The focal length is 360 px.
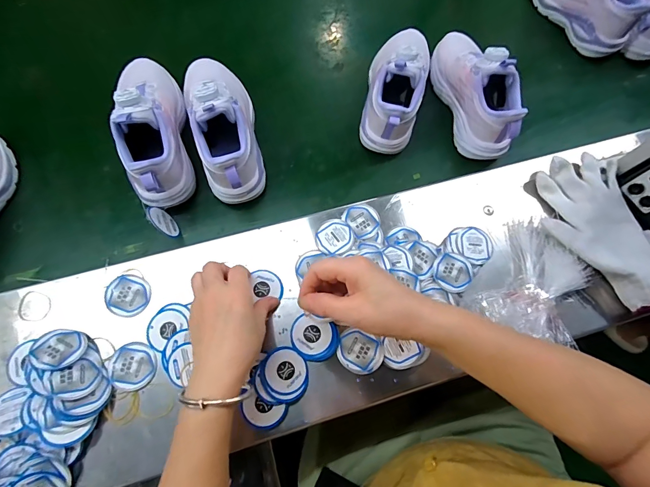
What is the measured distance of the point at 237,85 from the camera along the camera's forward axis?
0.504 meters

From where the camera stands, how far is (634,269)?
16.24 inches

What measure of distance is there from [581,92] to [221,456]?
2.361ft

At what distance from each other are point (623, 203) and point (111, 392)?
0.664 m

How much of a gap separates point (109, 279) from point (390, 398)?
40.3 centimetres

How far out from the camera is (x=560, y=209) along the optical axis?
46.5 cm

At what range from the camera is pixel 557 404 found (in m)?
0.291

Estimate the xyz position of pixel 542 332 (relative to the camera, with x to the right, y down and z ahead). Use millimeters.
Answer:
(245, 100, 400)

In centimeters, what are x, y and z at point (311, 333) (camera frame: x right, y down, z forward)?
(-1.5, 10.2, 40.4)

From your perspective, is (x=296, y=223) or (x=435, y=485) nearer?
(x=435, y=485)

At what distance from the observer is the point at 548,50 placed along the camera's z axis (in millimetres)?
621

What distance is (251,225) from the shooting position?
486mm

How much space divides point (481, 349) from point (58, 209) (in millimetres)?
531

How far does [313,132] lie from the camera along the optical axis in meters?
0.517

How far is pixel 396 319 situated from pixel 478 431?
0.336 meters

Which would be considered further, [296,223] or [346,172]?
[346,172]

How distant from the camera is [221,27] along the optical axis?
0.598 meters

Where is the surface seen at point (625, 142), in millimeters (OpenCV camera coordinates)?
(419, -141, 497)

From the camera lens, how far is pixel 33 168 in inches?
19.35

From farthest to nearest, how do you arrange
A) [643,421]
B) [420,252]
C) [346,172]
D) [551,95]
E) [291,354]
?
[551,95] → [346,172] → [420,252] → [291,354] → [643,421]

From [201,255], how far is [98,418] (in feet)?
0.654

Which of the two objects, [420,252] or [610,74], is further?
[610,74]

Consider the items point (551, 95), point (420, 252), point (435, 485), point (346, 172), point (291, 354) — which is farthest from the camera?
point (551, 95)
